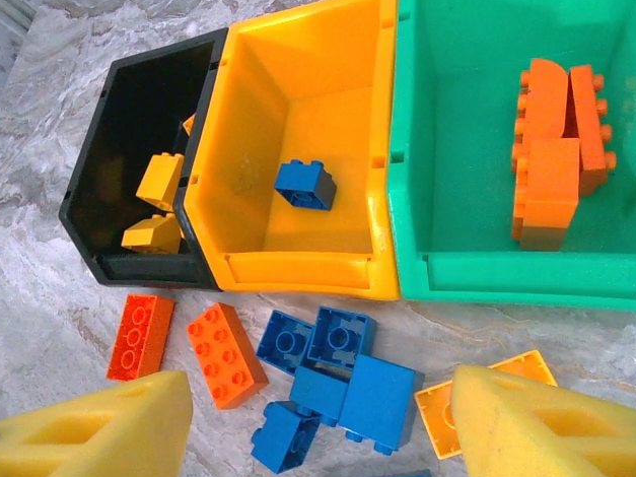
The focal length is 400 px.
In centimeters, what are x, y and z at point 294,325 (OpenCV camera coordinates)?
(-1.5, 5.5, 25.2)

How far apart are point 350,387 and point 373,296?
49 millimetres

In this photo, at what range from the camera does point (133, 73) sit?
0.323 metres

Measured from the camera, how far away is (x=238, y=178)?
10.48 inches

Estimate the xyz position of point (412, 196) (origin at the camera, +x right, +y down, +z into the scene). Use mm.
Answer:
(45, -20, 189)

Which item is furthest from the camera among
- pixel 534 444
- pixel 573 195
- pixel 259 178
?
pixel 259 178

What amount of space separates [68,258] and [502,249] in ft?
1.281

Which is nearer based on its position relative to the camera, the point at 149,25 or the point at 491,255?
the point at 491,255

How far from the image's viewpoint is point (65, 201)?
0.940 feet

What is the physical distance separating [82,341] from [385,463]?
277mm

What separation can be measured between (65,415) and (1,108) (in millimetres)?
686

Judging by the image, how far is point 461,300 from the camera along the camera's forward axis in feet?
0.661

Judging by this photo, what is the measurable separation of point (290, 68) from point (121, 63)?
0.472 feet

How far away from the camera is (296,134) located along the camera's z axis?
319 mm

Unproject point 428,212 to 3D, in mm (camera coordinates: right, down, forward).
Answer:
(65, -15, 234)

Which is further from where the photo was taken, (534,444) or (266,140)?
(266,140)

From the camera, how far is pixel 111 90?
1.038 feet

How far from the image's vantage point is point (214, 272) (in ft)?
0.835

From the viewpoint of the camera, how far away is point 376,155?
19.4 centimetres

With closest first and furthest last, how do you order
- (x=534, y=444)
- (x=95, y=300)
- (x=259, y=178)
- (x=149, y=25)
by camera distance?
(x=534, y=444) < (x=259, y=178) < (x=95, y=300) < (x=149, y=25)

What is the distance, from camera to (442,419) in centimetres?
19.6

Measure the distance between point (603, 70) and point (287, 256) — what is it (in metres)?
0.216

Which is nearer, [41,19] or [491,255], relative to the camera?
[491,255]
